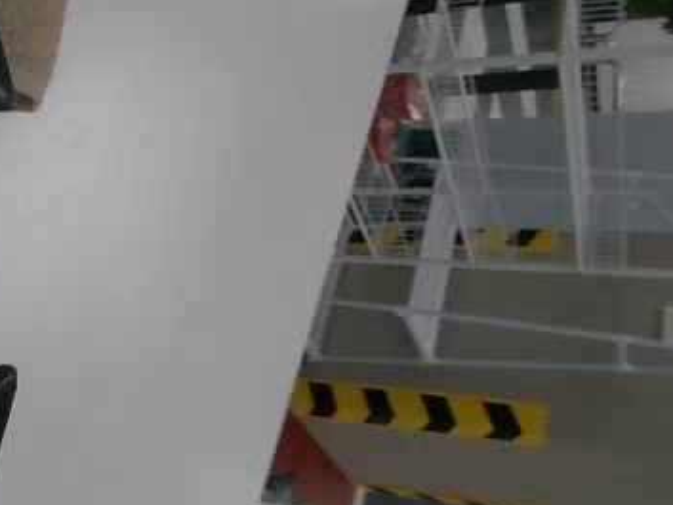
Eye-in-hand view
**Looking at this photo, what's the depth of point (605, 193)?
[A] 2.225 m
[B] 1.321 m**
[A]

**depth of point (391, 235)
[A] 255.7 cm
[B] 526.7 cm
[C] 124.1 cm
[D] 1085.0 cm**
[A]

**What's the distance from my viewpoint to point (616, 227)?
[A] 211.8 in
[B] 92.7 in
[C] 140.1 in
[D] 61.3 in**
[B]

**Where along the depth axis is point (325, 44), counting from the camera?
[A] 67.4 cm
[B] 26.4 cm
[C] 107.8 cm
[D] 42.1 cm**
[A]

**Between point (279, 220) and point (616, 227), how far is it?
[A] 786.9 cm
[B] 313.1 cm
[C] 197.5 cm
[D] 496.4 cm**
[C]

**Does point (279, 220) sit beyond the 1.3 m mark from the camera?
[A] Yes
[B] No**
[B]

